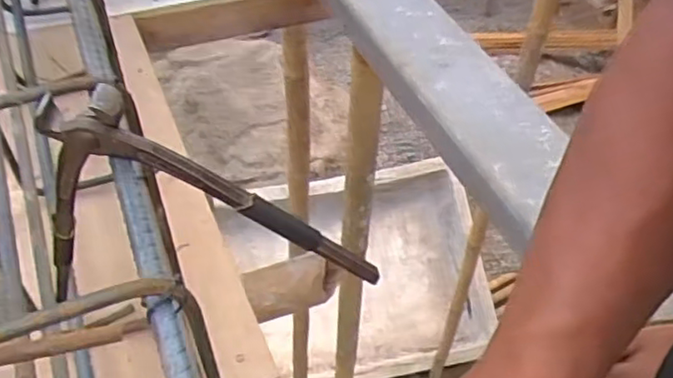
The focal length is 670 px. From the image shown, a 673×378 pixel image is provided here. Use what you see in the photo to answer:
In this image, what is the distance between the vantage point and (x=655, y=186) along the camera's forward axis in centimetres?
26.4

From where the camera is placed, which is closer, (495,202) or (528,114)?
(495,202)

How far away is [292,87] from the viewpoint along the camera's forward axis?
191.8cm

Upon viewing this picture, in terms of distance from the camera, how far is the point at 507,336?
10.60 inches

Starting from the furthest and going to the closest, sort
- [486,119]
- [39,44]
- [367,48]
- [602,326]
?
[39,44] → [367,48] → [486,119] → [602,326]

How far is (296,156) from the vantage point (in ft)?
7.524

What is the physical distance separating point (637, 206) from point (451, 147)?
0.944 feet

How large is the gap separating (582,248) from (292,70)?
164.2 centimetres

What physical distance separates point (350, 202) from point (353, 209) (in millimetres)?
27

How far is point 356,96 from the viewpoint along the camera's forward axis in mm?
1315

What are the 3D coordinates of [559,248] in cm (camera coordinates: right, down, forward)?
(9.2, 2.5, 27.5)

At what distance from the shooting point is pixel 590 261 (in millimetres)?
264

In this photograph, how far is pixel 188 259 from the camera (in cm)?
60.7

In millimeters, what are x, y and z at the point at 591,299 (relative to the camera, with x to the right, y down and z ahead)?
(100, 43, 261)

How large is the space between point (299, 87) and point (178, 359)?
1.692 metres

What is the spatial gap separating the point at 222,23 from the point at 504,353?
78.7 centimetres

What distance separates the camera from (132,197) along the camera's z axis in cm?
33.1

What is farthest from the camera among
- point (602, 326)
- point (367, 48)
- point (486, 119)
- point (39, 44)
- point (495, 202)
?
point (39, 44)

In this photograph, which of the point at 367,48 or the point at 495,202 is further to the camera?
the point at 367,48

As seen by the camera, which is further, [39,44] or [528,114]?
[39,44]

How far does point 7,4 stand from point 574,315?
82.9 cm

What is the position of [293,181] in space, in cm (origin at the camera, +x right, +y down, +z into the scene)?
(-15.2, -2.8, 235.9)

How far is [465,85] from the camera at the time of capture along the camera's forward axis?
0.598 metres
